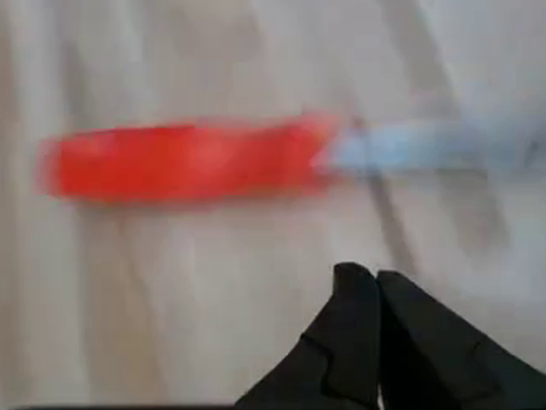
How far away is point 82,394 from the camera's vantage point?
0.595ft

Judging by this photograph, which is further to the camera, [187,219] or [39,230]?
[39,230]

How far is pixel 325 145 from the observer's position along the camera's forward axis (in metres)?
0.158

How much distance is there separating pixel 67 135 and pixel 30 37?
0.047m

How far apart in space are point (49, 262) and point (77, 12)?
0.093 m

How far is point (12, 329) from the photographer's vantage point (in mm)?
203

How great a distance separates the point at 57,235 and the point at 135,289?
0.039m

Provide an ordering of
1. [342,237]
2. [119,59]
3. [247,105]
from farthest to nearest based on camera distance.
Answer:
[119,59]
[247,105]
[342,237]

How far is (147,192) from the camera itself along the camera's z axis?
0.184 metres

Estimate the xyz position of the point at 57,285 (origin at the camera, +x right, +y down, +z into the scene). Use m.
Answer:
(-0.074, 0.028, 0.198)

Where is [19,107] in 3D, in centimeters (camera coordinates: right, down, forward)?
(-9.6, -3.7, 21.7)

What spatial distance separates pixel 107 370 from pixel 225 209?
65 millimetres

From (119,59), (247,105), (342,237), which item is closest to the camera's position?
(342,237)

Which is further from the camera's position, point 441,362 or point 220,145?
point 220,145

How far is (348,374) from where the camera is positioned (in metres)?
0.064

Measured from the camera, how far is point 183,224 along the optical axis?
0.180 m

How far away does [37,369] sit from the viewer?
19.4 centimetres

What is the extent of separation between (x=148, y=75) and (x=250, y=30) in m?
0.041

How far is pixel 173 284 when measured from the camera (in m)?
0.177

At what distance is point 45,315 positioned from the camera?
0.649 feet

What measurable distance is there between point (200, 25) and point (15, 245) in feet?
0.346

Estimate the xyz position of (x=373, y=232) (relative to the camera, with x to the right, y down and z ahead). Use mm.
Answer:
(28, 7, 146)

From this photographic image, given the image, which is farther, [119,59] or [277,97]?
[119,59]
